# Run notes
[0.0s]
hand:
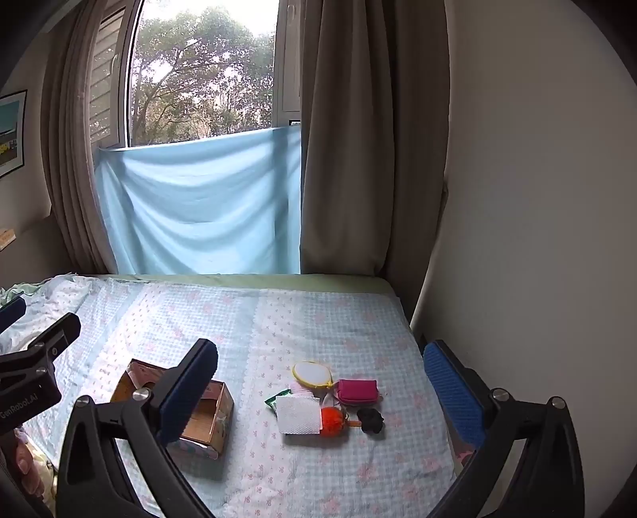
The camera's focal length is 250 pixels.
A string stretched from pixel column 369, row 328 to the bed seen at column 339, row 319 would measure 11.1 cm.
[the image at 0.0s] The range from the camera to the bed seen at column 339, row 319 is 84.1 cm.
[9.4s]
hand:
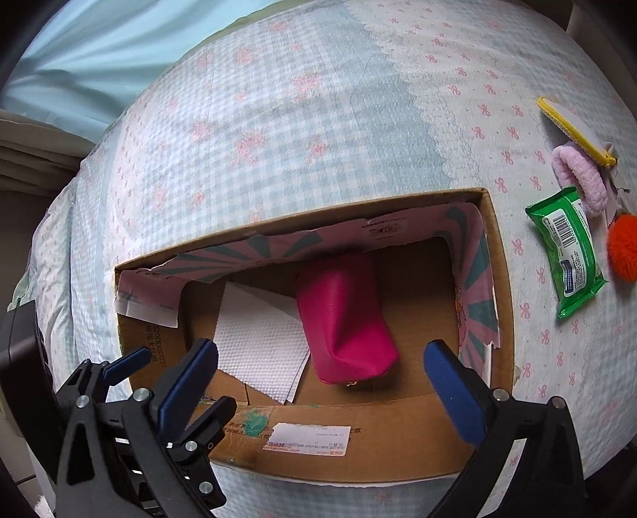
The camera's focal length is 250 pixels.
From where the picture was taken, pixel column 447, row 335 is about 18.6 cm away.
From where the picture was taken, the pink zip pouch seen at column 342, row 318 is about 17.0 cm away.
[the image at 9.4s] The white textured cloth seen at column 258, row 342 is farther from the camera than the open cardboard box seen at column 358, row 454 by 10.3 cm.
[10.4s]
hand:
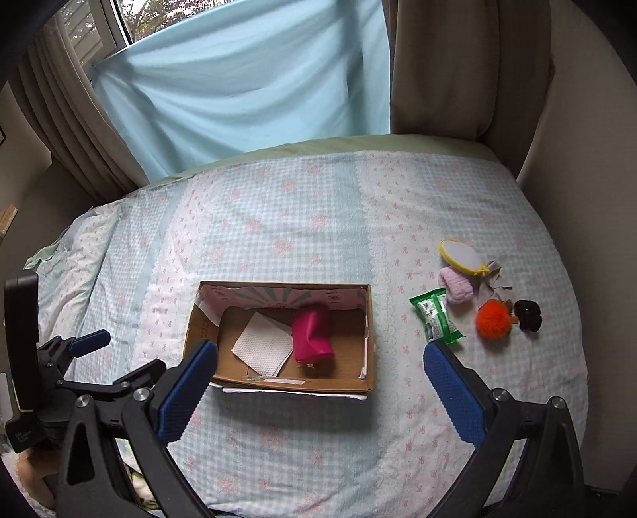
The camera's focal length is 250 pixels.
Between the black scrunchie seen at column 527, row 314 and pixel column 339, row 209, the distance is 50.2 cm.
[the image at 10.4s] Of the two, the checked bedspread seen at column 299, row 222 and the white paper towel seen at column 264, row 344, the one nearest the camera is the white paper towel.
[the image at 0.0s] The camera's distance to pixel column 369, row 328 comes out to 80.4 cm.
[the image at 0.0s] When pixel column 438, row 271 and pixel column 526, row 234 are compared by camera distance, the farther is pixel column 438, row 271.
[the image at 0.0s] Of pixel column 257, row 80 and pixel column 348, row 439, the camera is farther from pixel column 257, row 80.
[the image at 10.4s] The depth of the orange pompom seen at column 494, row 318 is 35.6 cm.
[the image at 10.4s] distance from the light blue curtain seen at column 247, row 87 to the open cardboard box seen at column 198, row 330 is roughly 90.1 cm
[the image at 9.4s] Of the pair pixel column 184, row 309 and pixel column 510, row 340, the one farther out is pixel column 184, row 309.
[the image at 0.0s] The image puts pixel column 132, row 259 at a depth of 123.0 cm.
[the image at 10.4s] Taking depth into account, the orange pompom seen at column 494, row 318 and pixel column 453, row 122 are 68.5 cm apart.
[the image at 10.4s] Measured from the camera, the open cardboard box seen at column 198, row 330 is 41.1 cm away.
